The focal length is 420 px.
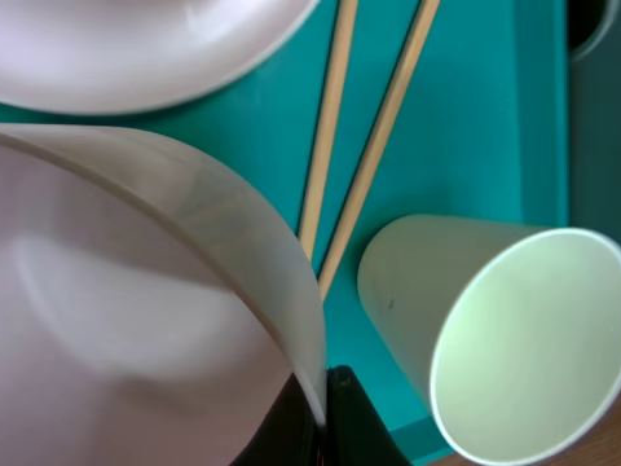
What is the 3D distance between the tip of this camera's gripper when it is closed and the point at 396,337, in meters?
0.055

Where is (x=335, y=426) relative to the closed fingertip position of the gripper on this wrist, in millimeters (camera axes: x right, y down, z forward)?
(2, -4, -30)

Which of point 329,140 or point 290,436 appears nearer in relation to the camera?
point 290,436

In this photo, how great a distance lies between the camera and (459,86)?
0.189m

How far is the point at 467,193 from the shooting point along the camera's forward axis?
20.2 centimetres

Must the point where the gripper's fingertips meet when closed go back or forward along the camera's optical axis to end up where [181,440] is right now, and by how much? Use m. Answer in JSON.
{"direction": "forward", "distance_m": 0.033}

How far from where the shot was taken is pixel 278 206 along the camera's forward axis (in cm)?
17.9

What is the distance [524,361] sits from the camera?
0.157 m

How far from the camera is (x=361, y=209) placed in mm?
188

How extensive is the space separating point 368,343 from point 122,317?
0.115m

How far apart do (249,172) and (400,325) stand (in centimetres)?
8.5

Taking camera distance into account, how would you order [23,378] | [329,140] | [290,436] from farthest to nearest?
1. [329,140]
2. [23,378]
3. [290,436]

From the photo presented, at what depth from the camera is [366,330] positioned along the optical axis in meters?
0.204

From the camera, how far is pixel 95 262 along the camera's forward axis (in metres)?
0.134

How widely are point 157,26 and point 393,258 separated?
12.0 cm

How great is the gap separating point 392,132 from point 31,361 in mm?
156

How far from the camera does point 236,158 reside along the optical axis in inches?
6.73

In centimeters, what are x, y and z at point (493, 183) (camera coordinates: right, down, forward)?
(9.0, -2.5, 20.4)

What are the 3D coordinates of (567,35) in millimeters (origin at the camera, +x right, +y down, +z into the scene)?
(115, -89, 184)

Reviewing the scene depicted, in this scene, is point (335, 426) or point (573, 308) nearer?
point (335, 426)

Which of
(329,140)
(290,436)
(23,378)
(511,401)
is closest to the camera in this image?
(290,436)

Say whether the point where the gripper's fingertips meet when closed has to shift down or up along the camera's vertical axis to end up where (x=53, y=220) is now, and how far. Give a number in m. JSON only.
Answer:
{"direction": "up", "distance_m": 0.038}

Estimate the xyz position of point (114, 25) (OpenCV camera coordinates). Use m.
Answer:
(-0.068, -0.072, 0.147)

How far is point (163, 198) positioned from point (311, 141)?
11.2 centimetres

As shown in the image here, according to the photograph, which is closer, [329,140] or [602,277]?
[602,277]

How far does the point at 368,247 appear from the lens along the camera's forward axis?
0.190m

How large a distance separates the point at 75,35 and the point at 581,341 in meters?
0.205
